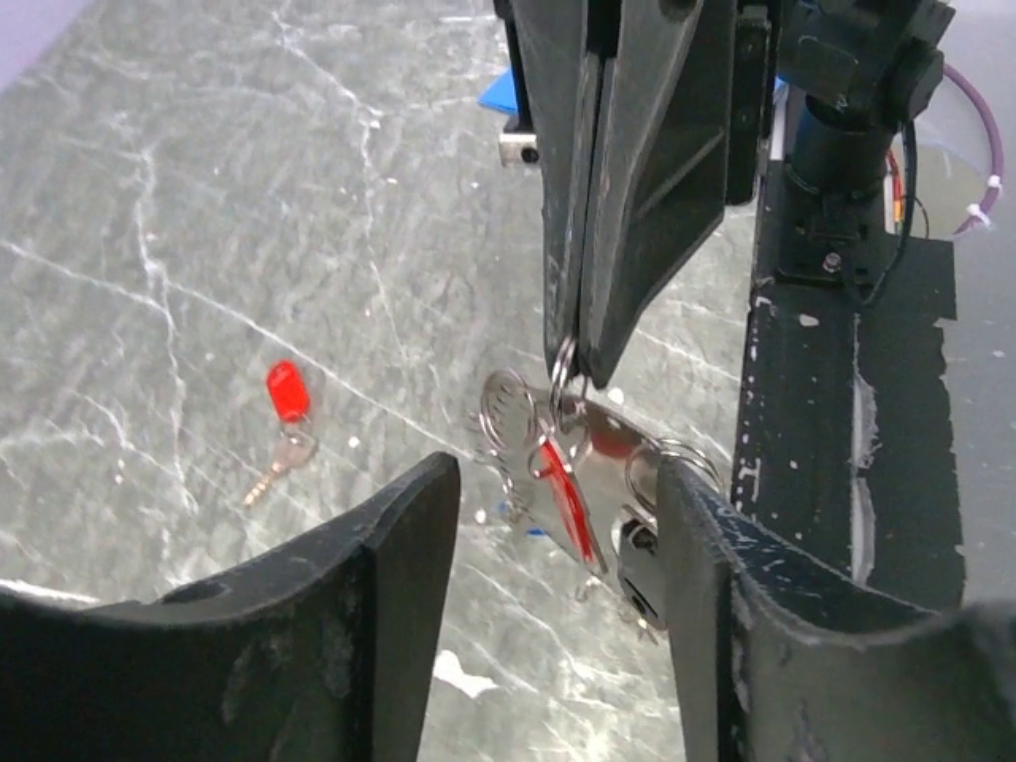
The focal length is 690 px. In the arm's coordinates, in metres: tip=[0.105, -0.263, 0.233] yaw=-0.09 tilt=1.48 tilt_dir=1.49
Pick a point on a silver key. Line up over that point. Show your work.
Silver key: at (292, 451)
Where the gripper would land: (561, 485)
Gap right in the image ≈ -0.191 m
Gap up in the image ≈ 0.124 m
Image right, in the arm's axes = (cos(yaw), sin(yaw)) = (cos(-0.09), sin(-0.09)) = (0.996, -0.090)
Image up, in the arm's axes = (-sin(yaw), cos(yaw)) = (0.090, 0.996)
Move = gap right * image right + gap up * image up = -0.191 * (0.996, -0.090) + 0.124 * (0.090, 0.996) = (-0.179, 0.141) m
Target = tip + move = (0.105, -0.263) + (-0.179, 0.141) = (-0.074, -0.122) m
Distance to move = sqrt((-0.179)^2 + 0.141^2) = 0.228 m
Already lined up (within 0.02 m)? 0.228 >= 0.02, so no
